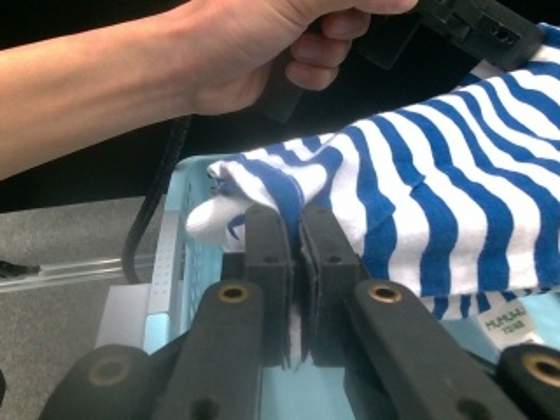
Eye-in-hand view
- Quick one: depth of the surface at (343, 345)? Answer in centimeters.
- 7.9 cm
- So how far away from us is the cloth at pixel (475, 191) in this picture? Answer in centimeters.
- 13.1 cm
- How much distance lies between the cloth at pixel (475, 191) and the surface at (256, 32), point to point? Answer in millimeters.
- 112 mm
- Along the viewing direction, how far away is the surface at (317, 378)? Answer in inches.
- 9.7 in
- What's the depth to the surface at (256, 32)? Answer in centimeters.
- 17.0 cm
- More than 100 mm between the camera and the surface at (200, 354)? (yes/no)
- no
